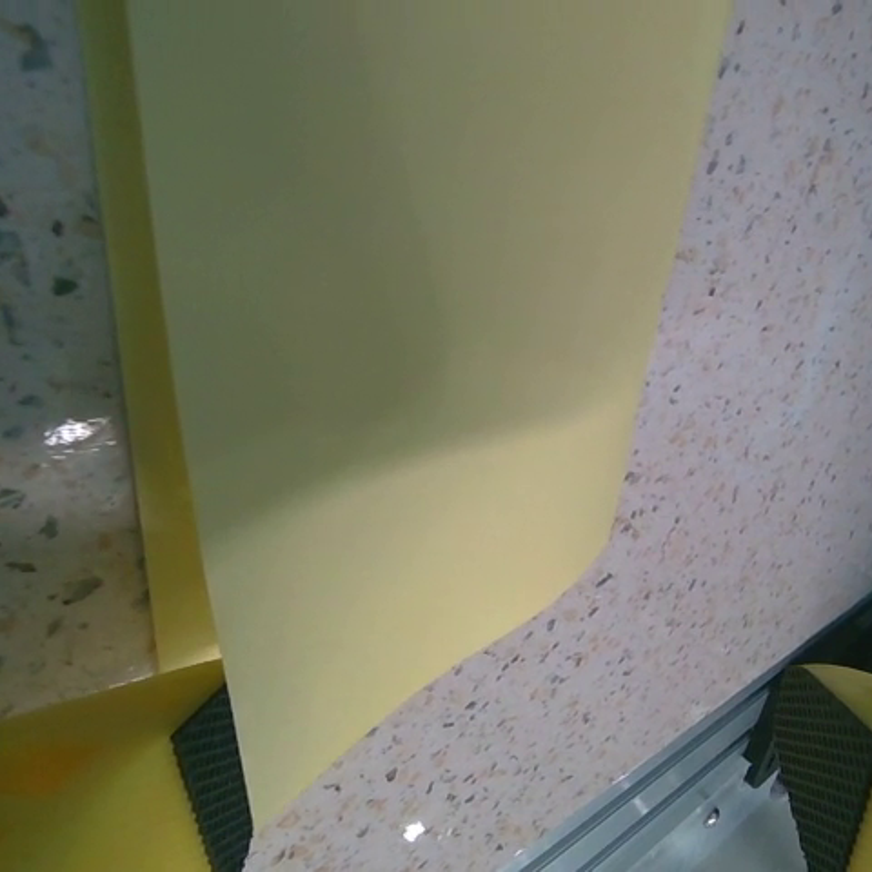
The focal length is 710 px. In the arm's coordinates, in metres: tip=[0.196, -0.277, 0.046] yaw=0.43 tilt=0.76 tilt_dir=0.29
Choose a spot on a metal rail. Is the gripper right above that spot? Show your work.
Metal rail: pixel (662, 822)
Where the gripper would land: (378, 560)
Offset right in the image ≈ 0.111 m
Offset up in the image ≈ -0.217 m
Image right, in the arm's axes = (cos(yaw), sin(yaw)) = (cos(0.43), sin(0.43)) = (0.909, 0.417)
Image up, in the arm's axes = (-sin(yaw), cos(yaw)) = (-0.417, 0.909)
Move = offset right * image right + offset up * image up = 0.111 * (0.909, 0.417) + (-0.217) * (-0.417, 0.909) = (0.191, -0.151) m
New position = tip + move = (0.196, -0.277) + (0.191, -0.151) = (0.387, -0.428) m
Distance to move = sqrt(0.191^2 + (-0.151)^2) = 0.243 m
Lined up (within 0.02 m)? 0.243 >= 0.02, so no
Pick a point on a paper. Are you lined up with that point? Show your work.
Paper: pixel (407, 364)
Where the gripper would land: (378, 560)
Offset right in the image ≈ 0.009 m
Offset up in the image ≈ 0.032 m
Image right, in the arm's axes = (cos(yaw), sin(yaw)) = (cos(0.43), sin(0.43)) = (0.909, 0.417)
Image up, in the arm's axes = (-sin(yaw), cos(yaw)) = (-0.417, 0.909)
Move = offset right * image right + offset up * image up = 0.009 * (0.909, 0.417) + 0.032 * (-0.417, 0.909) = (-0.005, 0.033) m
New position = tip + move = (0.196, -0.277) + (-0.005, 0.033) = (0.191, -0.244) m
Distance to move = sqrt((-0.005)^2 + 0.033^2) = 0.033 m
Lined up (within 0.02 m)? 0.033 >= 0.02, so no
